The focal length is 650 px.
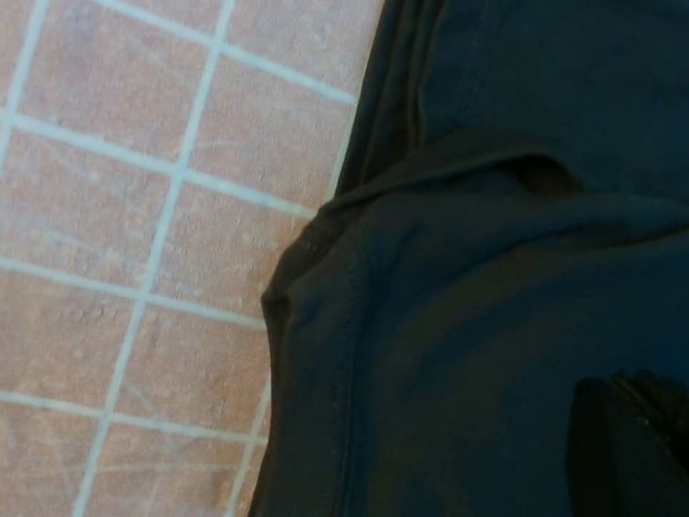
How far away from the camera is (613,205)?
232 mm

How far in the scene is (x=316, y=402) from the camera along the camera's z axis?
0.218 meters

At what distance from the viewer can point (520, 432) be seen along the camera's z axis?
0.782ft

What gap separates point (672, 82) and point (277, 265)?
166 millimetres

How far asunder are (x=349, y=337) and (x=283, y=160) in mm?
62

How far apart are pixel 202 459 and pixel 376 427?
0.059 metres

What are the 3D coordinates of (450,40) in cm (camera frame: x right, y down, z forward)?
(3.5, -7.3, 21.7)

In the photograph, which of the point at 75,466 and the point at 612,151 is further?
the point at 612,151

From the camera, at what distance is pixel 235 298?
0.214m

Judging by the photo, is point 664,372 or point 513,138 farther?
point 664,372

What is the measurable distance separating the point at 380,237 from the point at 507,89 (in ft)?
0.233

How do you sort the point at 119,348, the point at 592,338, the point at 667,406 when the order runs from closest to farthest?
the point at 667,406 < the point at 119,348 < the point at 592,338

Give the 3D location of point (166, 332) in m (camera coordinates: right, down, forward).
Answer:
(-0.057, 0.024, 0.211)

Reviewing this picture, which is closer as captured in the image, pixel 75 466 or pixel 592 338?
pixel 75 466

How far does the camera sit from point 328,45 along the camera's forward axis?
21.1 centimetres

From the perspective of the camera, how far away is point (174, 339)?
8.35 inches

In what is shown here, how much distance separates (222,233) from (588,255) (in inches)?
5.14

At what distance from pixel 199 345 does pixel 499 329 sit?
0.104 metres

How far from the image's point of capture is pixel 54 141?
193mm

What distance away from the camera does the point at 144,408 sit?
0.211 metres

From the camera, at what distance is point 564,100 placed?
0.233m

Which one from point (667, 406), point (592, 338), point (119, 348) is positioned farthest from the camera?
point (592, 338)

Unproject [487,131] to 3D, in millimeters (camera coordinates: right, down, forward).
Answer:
(50, -44, 224)
